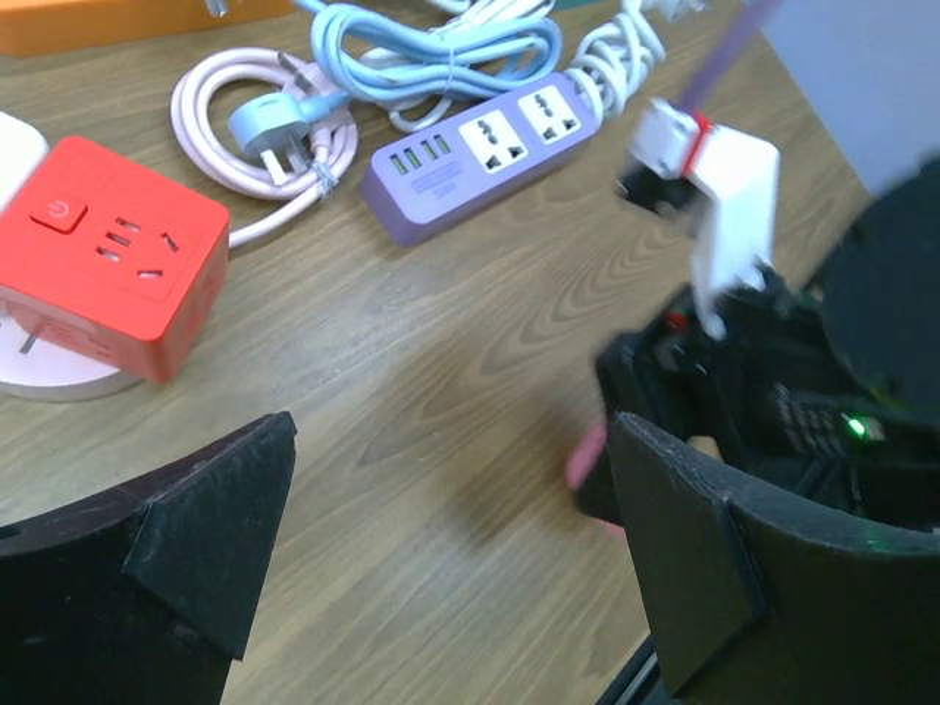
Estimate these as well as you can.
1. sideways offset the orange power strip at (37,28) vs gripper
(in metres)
I'd say 0.199 m left.
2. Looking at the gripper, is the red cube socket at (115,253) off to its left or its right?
Left, as far as I can tell.
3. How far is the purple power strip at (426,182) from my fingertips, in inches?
The purple power strip at (426,182) is 8.1 in away.
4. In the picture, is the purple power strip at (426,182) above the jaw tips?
Yes.
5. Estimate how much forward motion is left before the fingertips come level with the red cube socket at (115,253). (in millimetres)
Still 68 mm.
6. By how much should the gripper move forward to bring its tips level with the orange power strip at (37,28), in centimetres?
The orange power strip at (37,28): 21.1 cm.
